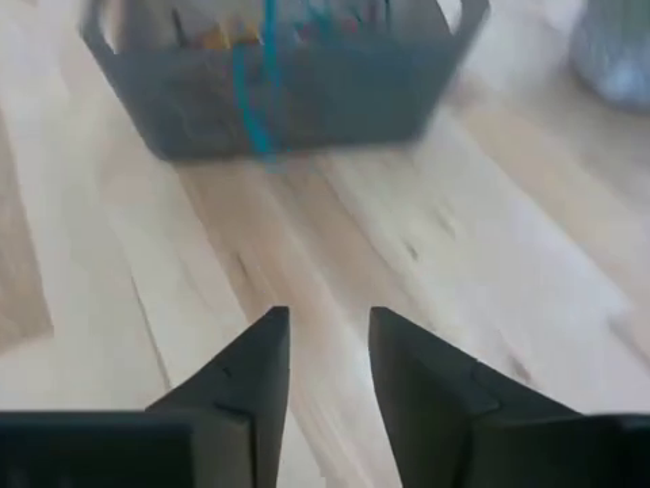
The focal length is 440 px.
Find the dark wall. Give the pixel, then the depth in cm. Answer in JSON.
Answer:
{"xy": [259, 82], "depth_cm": 21.5}

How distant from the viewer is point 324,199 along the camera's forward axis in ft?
0.836

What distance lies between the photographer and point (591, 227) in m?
0.256

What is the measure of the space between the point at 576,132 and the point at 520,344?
0.514ft

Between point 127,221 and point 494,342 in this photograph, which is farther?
point 127,221

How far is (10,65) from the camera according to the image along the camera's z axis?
0.985 ft

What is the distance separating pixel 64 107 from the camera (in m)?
0.282

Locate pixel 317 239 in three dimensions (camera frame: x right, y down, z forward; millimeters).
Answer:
(-5, -2, 241)

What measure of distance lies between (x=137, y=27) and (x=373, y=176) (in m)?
0.182

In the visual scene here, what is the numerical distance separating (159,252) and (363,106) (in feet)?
0.446

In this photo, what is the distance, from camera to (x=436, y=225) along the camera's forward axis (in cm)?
25.1

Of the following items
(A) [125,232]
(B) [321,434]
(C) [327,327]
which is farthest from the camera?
(A) [125,232]

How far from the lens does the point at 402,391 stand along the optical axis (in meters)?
0.084

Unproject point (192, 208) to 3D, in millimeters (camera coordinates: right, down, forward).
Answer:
(-76, -20, 247)

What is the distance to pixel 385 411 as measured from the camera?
0.095 m

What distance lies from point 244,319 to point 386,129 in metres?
0.137

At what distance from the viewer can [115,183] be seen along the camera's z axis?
0.252 metres

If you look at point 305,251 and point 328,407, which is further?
point 305,251
